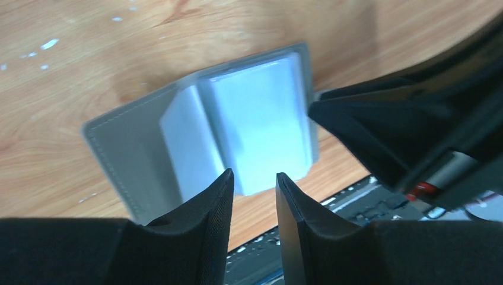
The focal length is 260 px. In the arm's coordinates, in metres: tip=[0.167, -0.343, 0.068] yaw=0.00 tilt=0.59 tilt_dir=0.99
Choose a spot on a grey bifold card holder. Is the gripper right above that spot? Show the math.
Grey bifold card holder: pixel (222, 121)
Where the gripper would land: (236, 150)
Error right in the image ≈ -0.010 m
Error up in the image ≈ 0.023 m
Image right, in the arm's axes = (cos(yaw), sin(yaw)) = (cos(0.00), sin(0.00)) = (1.000, 0.000)
Image up, in the arm's axes = (-sin(yaw), cos(yaw)) = (0.000, 1.000)
Move = error right × image right + error up × image up = -0.010 × (1.000, 0.000) + 0.023 × (0.000, 1.000) = (-0.010, 0.023) m
Target = tip + move = (0.167, -0.343) + (-0.010, 0.023) = (0.157, -0.320) m
Distance to move = √((-0.010)² + 0.023²) = 0.025 m
Lined up (within 0.02 m)? 0.025 ≥ 0.02, so no
